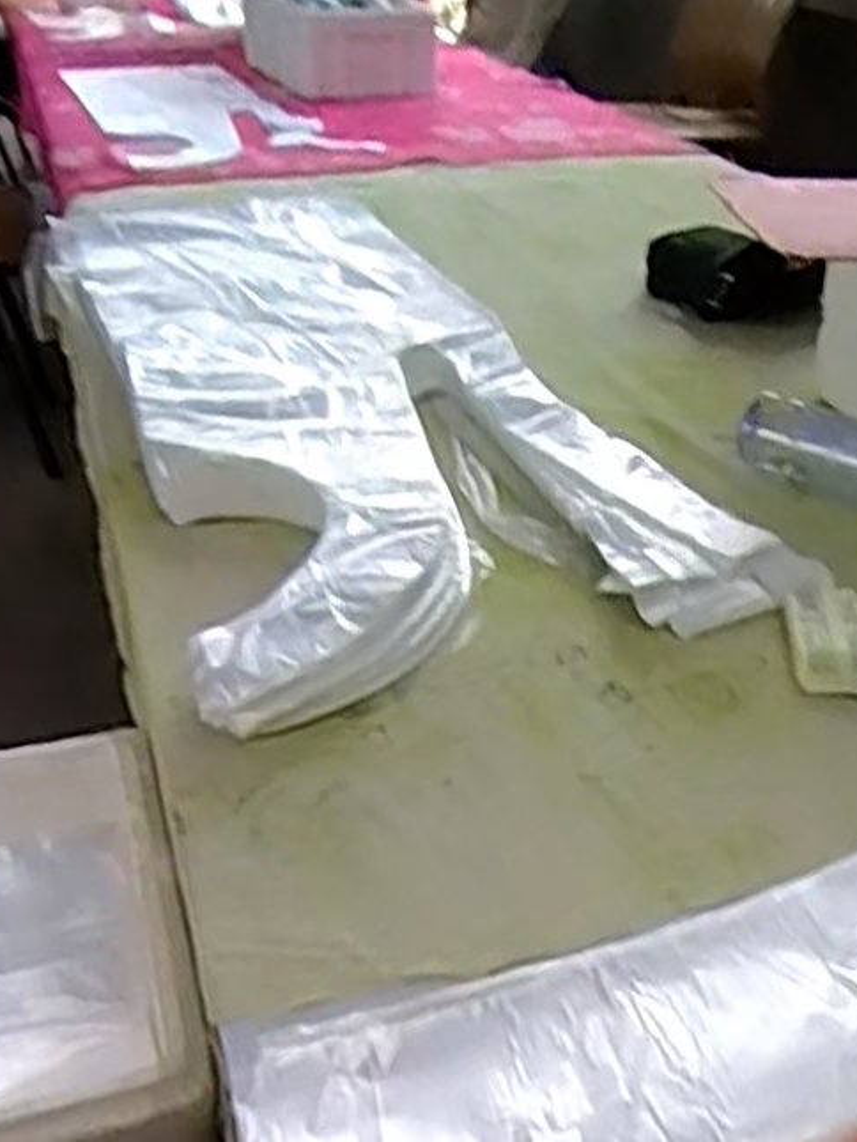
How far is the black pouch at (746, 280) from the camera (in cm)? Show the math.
Endpoints: (647, 250), (818, 306)
Physical size ≈ 18.6 cm
Apparent size = √((818 − 647)² + (306 − 250)²) = 180 px
Focal length ≈ 1280 px
Distance = focal length × physical size / apparent size = 1280 × 18.6 / 180 = 132.3 cm
